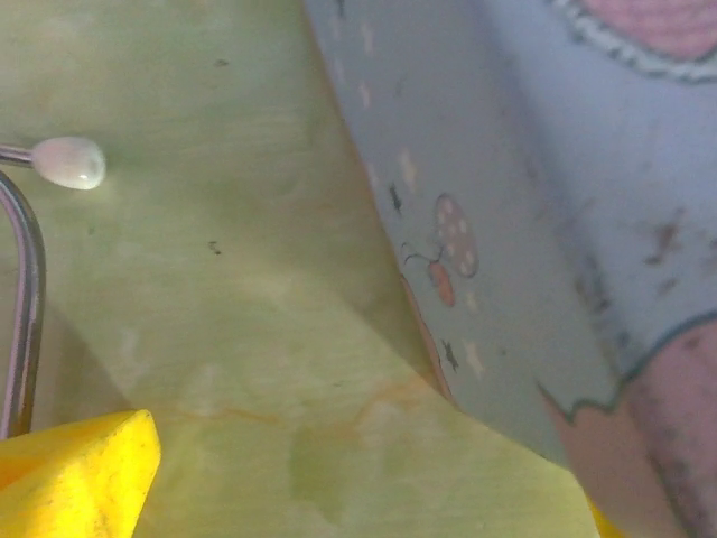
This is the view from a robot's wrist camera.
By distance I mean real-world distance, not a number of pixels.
The point at [459, 370] and the point at [362, 513] sit about 4.1 cm from each other.
Looking through the camera, the point at [30, 332] is about 8.9 cm away.
The real-world distance between the point at [158, 305] and the point at [251, 249] is approximately 2.5 cm.
